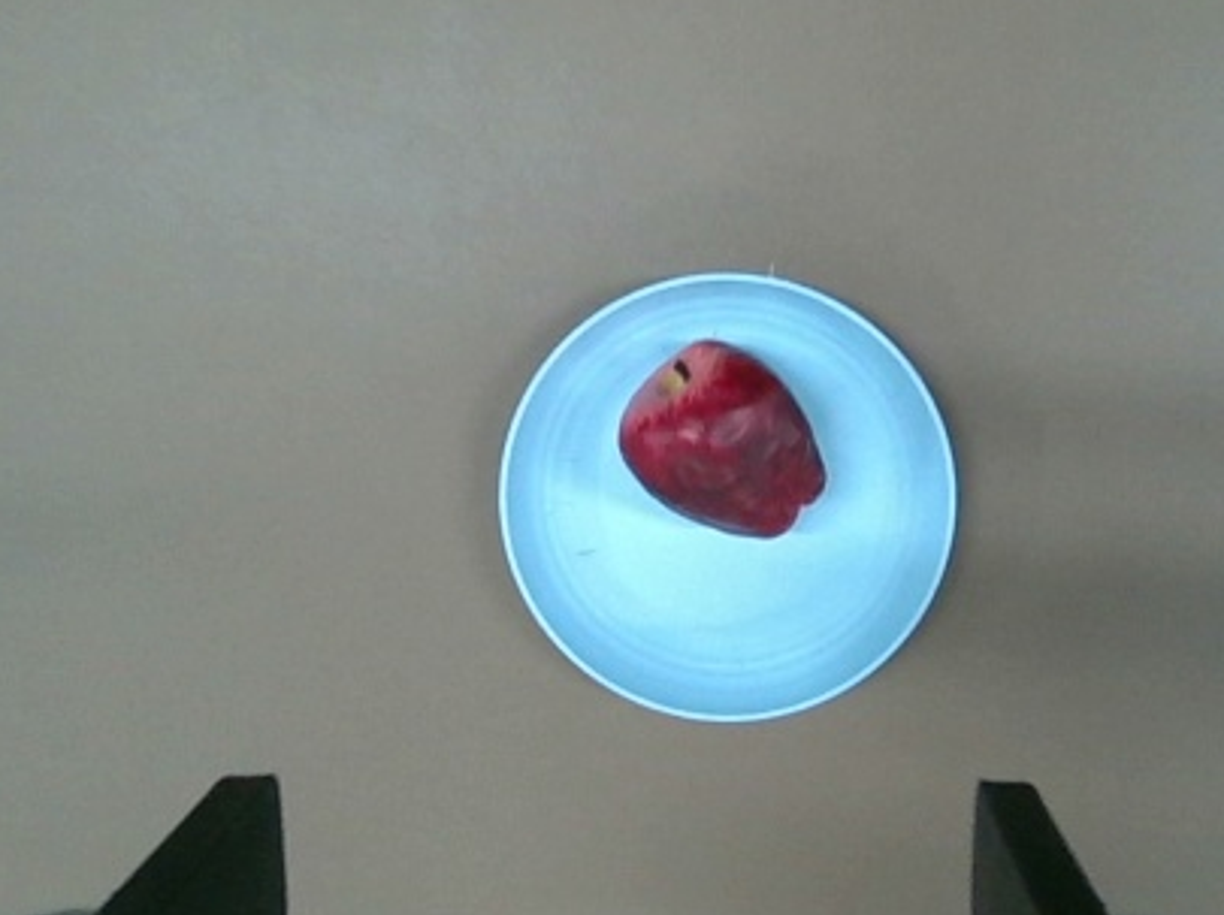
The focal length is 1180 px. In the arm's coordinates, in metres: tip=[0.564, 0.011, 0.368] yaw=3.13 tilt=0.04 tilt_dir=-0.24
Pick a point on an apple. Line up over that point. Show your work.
Apple: pixel (714, 439)
Where the gripper would land: (707, 501)
Offset right in the image ≈ 0.004 m
Offset up in the image ≈ 0.027 m
Image right, in the arm's axes = (cos(yaw), sin(yaw)) = (cos(3.13), sin(3.13)) = (-1.000, 0.012)
Image up, in the arm's axes = (-sin(yaw), cos(yaw)) = (-0.012, -1.000)
Move = offset right × image right + offset up × image up = 0.004 × (-1.000, 0.012) + 0.027 × (-0.012, -1.000) = (-0.004, -0.027) m
New position = tip + move = (0.564, 0.011) + (-0.004, -0.027) = (0.560, -0.016) m
Distance to move = √((-0.004)² + (-0.027)²) = 0.027 m
Lined up to begin with (within 0.02 m)? 0.027 ≥ 0.02, so no
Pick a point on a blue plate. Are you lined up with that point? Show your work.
Blue plate: pixel (708, 623)
Where the gripper would land: (707, 501)
Offset right in the image ≈ -0.003 m
Offset up in the image ≈ -0.067 m
Image right, in the arm's axes = (cos(yaw), sin(yaw)) = (cos(3.13), sin(3.13)) = (-1.000, 0.012)
Image up, in the arm's axes = (-sin(yaw), cos(yaw)) = (-0.012, -1.000)
Move = offset right × image right + offset up × image up = -0.003 × (-1.000, 0.012) + (-0.067) × (-0.012, -1.000) = (0.004, 0.067) m
New position = tip + move = (0.564, 0.011) + (0.004, 0.067) = (0.568, 0.078) m
Distance to move = √(0.004² + 0.067²) = 0.067 m
Lined up (within 0.02 m)? 0.067 ≥ 0.02, so no
